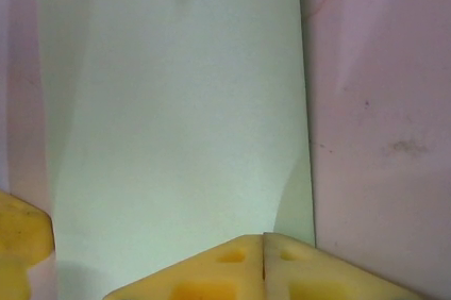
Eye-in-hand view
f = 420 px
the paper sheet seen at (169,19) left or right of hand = left
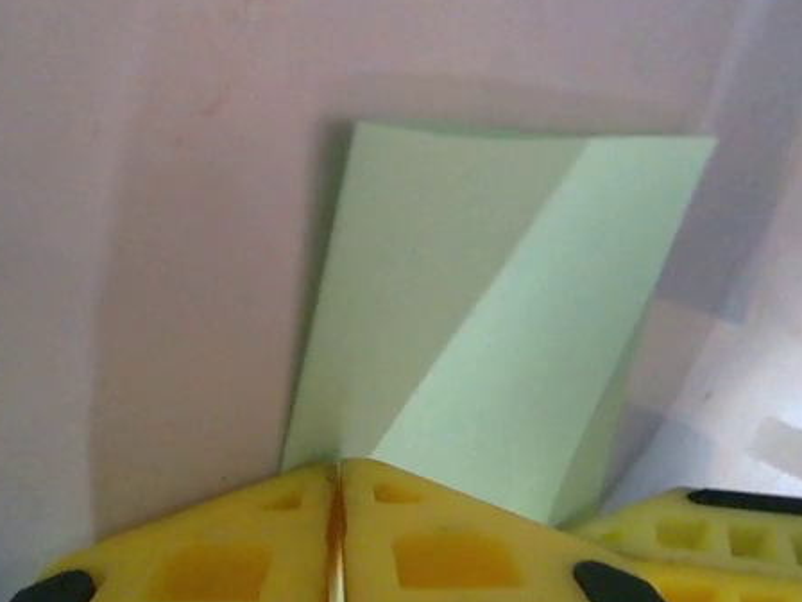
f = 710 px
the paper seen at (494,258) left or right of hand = right
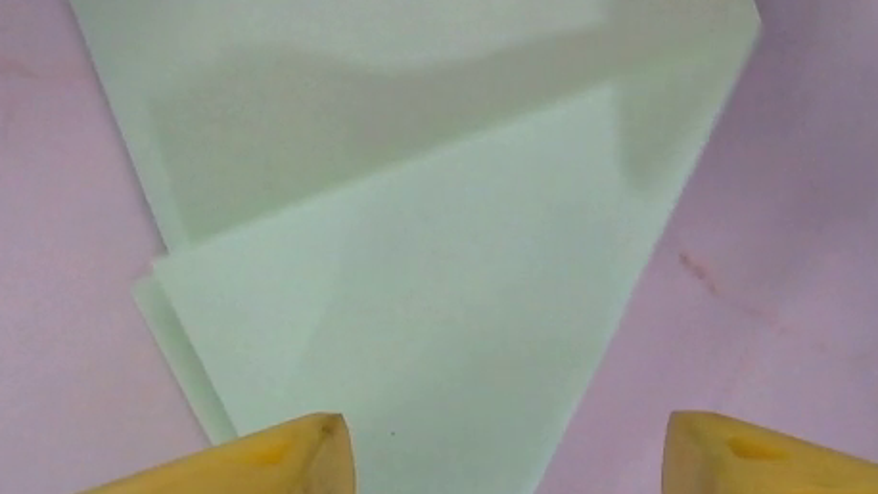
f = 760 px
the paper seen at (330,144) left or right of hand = left
